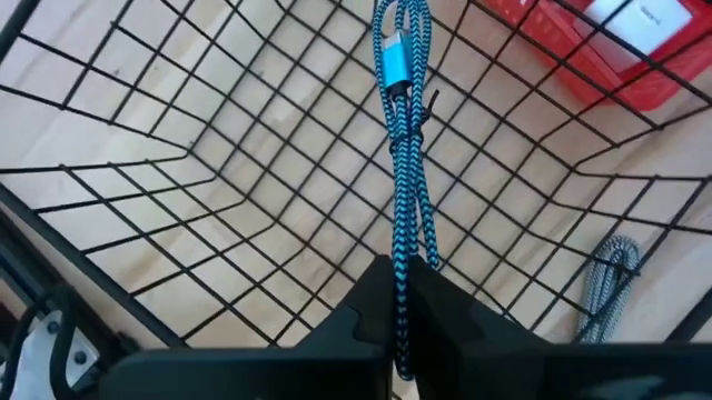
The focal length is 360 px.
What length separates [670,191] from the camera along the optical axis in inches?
9.19

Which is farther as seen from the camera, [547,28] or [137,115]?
[137,115]

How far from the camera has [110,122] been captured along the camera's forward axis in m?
0.231

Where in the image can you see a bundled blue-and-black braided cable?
(403, 157)

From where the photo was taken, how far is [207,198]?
27.3 centimetres

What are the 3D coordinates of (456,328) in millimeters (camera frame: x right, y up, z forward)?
(17, -22, 63)

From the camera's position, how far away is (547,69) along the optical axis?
24.3 cm

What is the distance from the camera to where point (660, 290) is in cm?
23.5

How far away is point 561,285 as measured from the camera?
0.242 m

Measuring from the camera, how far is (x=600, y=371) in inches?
1.38

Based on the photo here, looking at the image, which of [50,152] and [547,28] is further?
[50,152]

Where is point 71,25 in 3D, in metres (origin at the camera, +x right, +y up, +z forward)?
(-0.228, 0.142, 0.283)

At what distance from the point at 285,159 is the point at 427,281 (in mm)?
201

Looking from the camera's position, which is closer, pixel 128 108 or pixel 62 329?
pixel 62 329

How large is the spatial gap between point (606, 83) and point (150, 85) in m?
0.314

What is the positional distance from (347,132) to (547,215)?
149mm

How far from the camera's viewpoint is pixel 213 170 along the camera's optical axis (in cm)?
27.2

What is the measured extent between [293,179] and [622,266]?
0.227 meters
